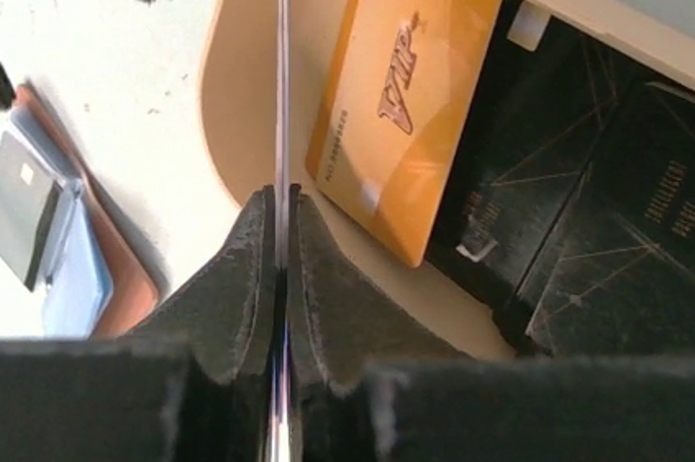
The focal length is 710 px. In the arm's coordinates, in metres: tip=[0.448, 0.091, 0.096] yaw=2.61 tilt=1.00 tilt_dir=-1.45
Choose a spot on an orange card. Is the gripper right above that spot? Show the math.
Orange card: at (405, 107)
Where the gripper would land: (433, 164)
Gap right in the image ≈ -0.013 m
Gap up in the image ≈ 0.014 m
Image right, in the arm's axes = (cos(yaw), sin(yaw)) = (cos(2.61), sin(2.61)) = (-0.862, 0.507)
Image up, in the arm's axes = (-sin(yaw), cos(yaw)) = (-0.507, -0.862)
Move = gap right * image right + gap up * image up = -0.013 * (-0.862, 0.507) + 0.014 * (-0.507, -0.862) = (0.004, -0.019) m
New position = tip + move = (0.448, 0.091) + (0.004, -0.019) = (0.452, 0.072) m
Length of the move = sqrt(0.004^2 + (-0.019)^2) = 0.019 m
Lined up (within 0.02 m)? 0.019 < 0.02, so yes
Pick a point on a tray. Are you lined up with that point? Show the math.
Tray: at (243, 45)
Where the gripper would land: (433, 164)
Gap right in the image ≈ -0.068 m
Gap up in the image ≈ 0.031 m
Image right, in the arm's axes = (cos(yaw), sin(yaw)) = (cos(2.61), sin(2.61)) = (-0.862, 0.507)
Image up, in the arm's axes = (-sin(yaw), cos(yaw)) = (-0.507, -0.862)
Move = gap right * image right + gap up * image up = -0.068 * (-0.862, 0.507) + 0.031 * (-0.507, -0.862) = (0.043, -0.061) m
New position = tip + move = (0.448, 0.091) + (0.043, -0.061) = (0.491, 0.030) m
Length of the move = sqrt(0.043^2 + (-0.061)^2) = 0.075 m
Lined up (within 0.02 m)? 0.075 >= 0.02, so no
